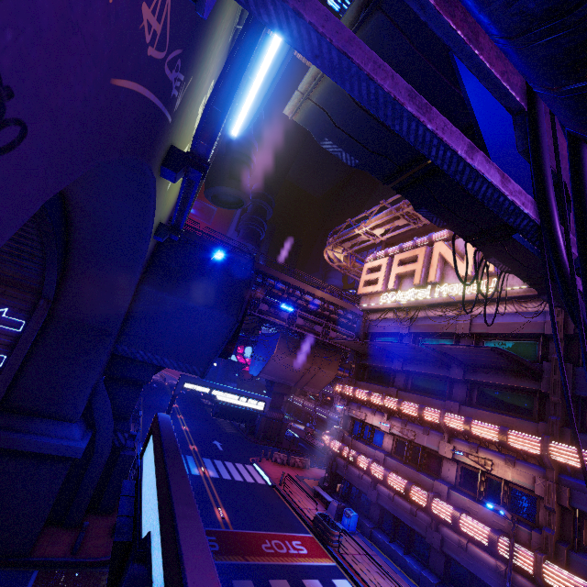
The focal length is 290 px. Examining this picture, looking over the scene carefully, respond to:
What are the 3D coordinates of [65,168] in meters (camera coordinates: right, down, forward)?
(-1.74, -0.96, 2.24)

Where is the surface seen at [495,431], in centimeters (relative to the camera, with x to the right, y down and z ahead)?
(1048, 715, 1521)

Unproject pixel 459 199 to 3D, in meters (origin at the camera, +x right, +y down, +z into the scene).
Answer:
(5.45, -3.08, 9.60)

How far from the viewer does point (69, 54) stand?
1.71 m

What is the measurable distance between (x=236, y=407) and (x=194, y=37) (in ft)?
51.3

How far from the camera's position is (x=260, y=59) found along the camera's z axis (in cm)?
6569

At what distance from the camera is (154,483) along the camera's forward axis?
413cm

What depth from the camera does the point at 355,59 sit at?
6.09 feet

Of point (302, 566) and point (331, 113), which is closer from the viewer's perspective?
point (331, 113)

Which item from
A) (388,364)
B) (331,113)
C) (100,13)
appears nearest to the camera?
(100,13)

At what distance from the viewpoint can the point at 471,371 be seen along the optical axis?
59.4 feet

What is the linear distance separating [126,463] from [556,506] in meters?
20.1

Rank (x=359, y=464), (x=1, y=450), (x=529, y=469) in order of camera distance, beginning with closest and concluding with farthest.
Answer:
(x=1, y=450), (x=529, y=469), (x=359, y=464)

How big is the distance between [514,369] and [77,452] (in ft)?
68.6

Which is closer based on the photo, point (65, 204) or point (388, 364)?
point (65, 204)

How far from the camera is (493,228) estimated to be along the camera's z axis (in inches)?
410

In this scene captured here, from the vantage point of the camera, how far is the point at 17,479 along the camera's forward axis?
1077cm

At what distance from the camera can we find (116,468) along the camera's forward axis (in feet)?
48.4

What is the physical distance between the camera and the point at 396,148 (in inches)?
332

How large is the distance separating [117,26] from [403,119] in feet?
7.08

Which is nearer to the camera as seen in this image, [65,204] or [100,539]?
[65,204]

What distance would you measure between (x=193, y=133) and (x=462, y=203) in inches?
353

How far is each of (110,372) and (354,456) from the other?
1802cm
